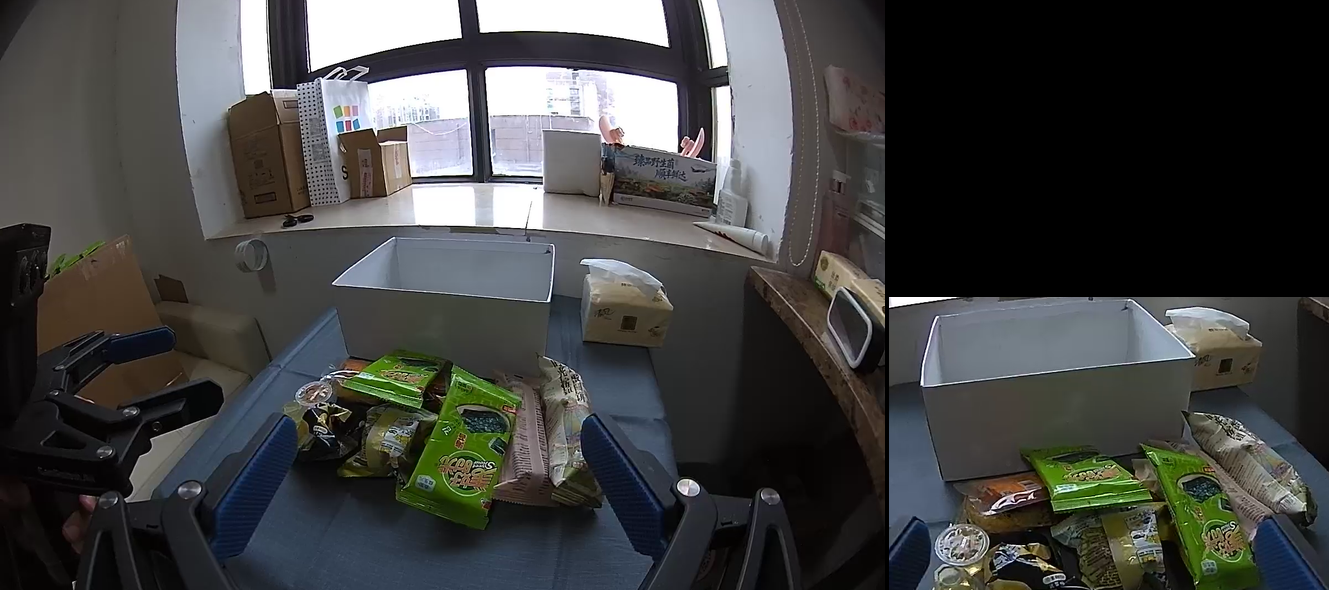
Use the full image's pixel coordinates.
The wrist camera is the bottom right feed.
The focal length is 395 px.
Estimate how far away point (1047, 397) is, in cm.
38.6
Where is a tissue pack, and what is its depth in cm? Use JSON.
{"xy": [1216, 355], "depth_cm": 55.7}
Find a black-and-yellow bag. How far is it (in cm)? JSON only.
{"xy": [1020, 579], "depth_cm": 25.5}
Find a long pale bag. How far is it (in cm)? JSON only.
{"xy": [1245, 457], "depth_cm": 38.4}
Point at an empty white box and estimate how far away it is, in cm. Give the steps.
Pixel: (1053, 390)
Endpoints: (923, 401), (1194, 357)
Span in the image = sqrt((1194 - 923)^2 + (401 - 357)^2) = 275 px
True span ≈ 28.1 cm
Distance from the camera = focal length * true span / span in the image = 395 * 28.1 / 275 = 40.4 cm
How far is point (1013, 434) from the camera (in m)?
0.399
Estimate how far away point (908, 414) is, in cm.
51.5
